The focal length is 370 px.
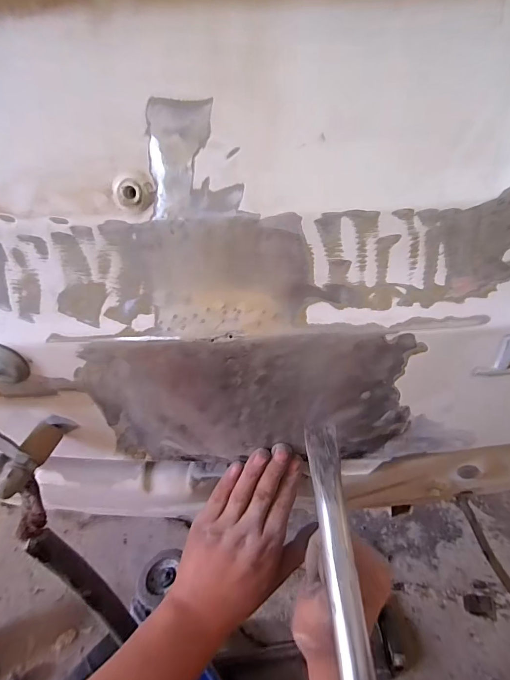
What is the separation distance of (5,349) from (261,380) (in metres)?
0.18

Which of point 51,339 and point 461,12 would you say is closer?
point 461,12

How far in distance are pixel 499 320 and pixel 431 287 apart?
0.05 meters

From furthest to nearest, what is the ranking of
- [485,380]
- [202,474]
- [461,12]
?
[202,474] > [485,380] > [461,12]

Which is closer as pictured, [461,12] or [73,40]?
[461,12]

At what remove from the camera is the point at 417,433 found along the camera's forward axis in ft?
0.96

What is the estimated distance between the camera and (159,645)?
30.5cm

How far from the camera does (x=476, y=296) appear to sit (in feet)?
0.72

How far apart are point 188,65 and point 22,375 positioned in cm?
23.3

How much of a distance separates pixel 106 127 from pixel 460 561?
953 mm

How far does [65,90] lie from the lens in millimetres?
213

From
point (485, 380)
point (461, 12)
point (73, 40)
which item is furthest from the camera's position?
point (485, 380)

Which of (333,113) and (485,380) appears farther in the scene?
(485,380)

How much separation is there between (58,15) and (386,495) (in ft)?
1.62

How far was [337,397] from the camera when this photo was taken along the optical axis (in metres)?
0.27

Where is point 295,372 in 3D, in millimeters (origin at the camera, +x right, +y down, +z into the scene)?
(30, 21, 255)

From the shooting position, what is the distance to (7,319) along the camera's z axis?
0.27m

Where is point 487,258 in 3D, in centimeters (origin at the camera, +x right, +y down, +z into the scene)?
(14.6, -5.1, 21.2)

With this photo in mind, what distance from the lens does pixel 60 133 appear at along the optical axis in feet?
0.72

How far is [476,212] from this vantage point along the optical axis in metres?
0.20

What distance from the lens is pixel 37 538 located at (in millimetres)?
307

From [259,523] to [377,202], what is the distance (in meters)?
0.28

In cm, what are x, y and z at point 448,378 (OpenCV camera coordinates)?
(13.9, 2.7, 25.3)
